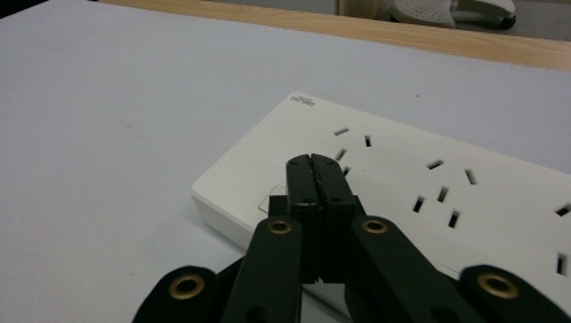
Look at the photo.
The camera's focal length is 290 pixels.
1. Tell me the distance between the camera and the point at (364,136). (Unit: mm) Number only.
138
2. If I drew a straight line from the point at (291,41) to the point at (461,102), how long would it be? (Unit: mm) Number only.
153
3. Estimate how far from the lens the point at (364,101) is. (Unit: mm) Number only.
197
4. Compared with the point at (125,216), is the point at (461,102) closer to the camera? Write 1 for yes and 0 for no.
0
